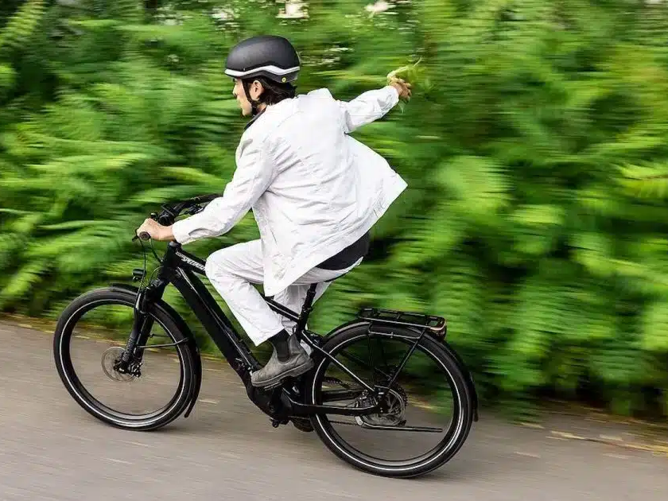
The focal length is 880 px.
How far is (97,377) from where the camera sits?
15.4ft

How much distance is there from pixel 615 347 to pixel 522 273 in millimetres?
614

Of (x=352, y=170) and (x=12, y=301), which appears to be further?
(x=12, y=301)

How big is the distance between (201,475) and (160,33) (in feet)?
9.39

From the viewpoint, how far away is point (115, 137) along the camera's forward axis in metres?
5.53

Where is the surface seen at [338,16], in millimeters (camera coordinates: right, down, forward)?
(25, -1373, 5163)

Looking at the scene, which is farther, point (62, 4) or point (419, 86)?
point (62, 4)

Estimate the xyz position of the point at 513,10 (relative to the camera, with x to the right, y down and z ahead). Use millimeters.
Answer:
(965, -1292, 4770)

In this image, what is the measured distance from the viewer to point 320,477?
4.09 metres

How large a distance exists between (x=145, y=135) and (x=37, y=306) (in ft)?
5.06

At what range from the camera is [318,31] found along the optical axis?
5.25 m

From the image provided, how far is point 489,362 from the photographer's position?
4.70 m

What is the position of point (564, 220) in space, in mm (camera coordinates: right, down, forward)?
(1142, -148, 4404)

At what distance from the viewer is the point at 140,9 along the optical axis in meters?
6.13

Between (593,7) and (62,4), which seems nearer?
(593,7)

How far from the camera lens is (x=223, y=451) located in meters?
4.30

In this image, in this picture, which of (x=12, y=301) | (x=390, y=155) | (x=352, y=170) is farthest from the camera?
(x=12, y=301)

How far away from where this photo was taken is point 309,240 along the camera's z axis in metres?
3.81

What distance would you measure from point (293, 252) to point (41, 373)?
7.15 feet

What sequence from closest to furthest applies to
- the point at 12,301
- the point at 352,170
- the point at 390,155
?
the point at 352,170 → the point at 390,155 → the point at 12,301

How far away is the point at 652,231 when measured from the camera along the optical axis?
4400mm

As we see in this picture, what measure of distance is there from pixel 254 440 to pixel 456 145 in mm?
1872

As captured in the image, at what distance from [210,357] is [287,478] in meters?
1.47
